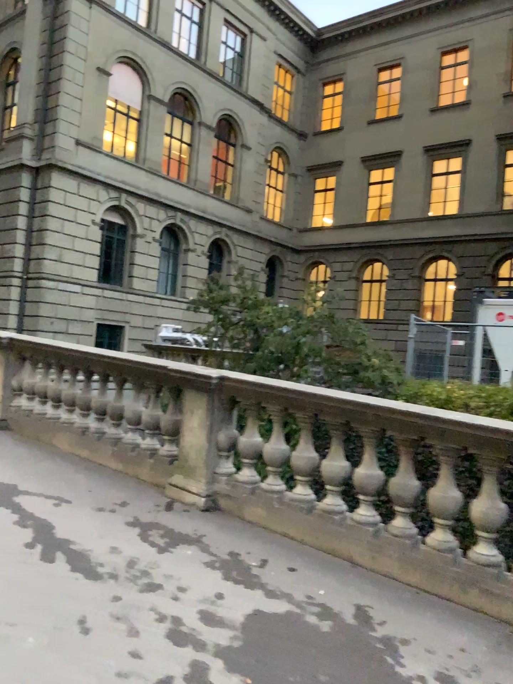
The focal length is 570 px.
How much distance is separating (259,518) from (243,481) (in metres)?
0.30

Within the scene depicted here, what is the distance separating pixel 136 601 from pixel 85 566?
49 cm

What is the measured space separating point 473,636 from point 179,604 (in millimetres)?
1506

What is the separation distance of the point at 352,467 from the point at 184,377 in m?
1.58

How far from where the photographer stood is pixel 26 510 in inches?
157

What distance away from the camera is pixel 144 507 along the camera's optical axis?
13.9 feet

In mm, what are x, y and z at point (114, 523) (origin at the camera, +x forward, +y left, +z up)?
(3891, 961, -1293)

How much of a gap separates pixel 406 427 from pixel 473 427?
41cm

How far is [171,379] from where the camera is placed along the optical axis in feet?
15.8

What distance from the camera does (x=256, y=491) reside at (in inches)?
165

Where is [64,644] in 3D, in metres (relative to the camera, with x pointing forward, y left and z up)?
(2.50, 0.84, -1.36)

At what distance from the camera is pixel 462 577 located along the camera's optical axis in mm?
3234

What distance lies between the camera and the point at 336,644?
2.72 m

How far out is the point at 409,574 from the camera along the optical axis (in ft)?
11.1

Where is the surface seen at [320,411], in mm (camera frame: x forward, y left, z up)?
(3893, -445, -526)

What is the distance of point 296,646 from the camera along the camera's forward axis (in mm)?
2668

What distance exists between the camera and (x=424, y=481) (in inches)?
136
